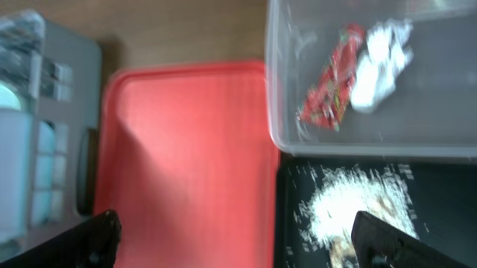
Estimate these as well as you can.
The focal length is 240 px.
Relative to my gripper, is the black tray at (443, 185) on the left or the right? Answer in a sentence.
Compared with the jaws, the black tray at (443, 185) is off to the right.
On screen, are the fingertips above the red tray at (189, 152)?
No.
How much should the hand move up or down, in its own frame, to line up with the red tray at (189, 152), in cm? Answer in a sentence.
The up/down move of the end effector in its own frame that lines it up with the red tray at (189, 152) is 10.9 cm down.
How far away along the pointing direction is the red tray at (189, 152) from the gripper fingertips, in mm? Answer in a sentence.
For the fingertips to be even with the red tray at (189, 152), the arm must advance 253 mm.
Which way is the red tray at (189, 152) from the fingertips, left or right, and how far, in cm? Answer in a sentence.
Centering the tool tip on the red tray at (189, 152) calls for a sideways translation of 7.3 cm left.
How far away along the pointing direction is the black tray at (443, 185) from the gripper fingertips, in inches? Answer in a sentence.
Looking down the gripper's axis, the fingertips are behind the black tray at (443, 185) by 6.1 in.
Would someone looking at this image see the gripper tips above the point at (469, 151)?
No.
